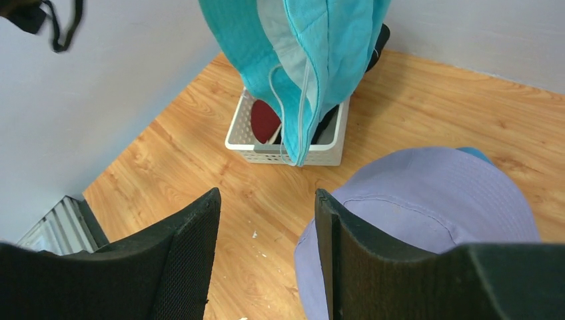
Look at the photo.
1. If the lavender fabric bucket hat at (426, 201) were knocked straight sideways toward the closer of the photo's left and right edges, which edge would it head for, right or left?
right
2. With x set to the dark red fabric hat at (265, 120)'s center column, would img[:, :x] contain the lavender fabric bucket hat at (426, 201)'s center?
no
